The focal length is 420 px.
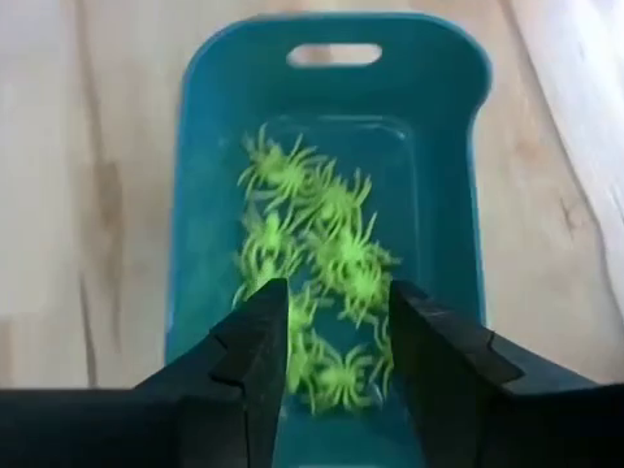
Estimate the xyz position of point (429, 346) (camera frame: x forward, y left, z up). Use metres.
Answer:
(0.080, -0.022, -0.021)

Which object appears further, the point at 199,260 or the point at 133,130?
the point at 133,130

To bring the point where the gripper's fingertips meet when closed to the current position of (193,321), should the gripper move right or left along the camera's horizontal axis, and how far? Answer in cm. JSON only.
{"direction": "left", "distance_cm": 4.9}

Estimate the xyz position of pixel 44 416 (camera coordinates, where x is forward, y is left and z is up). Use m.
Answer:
(0.035, 0.023, -0.016)

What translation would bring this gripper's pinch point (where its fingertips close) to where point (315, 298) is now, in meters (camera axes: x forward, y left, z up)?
(0.065, 0.008, -0.008)

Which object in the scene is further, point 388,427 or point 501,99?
point 501,99

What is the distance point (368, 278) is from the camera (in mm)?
173

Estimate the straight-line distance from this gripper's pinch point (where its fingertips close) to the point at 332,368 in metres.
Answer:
0.070

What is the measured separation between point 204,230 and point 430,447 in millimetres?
107

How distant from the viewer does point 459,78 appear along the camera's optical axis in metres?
0.151

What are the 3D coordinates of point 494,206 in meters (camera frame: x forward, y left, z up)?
(0.191, -0.082, 0.013)

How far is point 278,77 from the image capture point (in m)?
0.166

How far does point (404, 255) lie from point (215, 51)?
10.7 cm

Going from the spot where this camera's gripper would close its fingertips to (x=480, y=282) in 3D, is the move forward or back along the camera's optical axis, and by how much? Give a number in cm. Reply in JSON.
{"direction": "forward", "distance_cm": 3.9}

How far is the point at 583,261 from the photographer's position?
18.6 cm

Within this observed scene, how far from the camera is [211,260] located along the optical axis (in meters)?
0.165

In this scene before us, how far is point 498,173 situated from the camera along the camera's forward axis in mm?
194

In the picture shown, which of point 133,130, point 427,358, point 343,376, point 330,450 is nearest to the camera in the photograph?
point 427,358

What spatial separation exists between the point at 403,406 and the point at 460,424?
4.13 inches

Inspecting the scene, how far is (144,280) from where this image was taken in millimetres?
187

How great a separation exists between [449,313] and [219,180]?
11.8 centimetres

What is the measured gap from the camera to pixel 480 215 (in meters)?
0.190

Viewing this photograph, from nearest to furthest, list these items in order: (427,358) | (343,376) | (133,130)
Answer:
(427,358)
(343,376)
(133,130)

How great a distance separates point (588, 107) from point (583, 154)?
2.4 cm

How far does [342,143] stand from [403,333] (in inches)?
4.49

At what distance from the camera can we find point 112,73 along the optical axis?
0.675 feet

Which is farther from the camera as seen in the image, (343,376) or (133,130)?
(133,130)
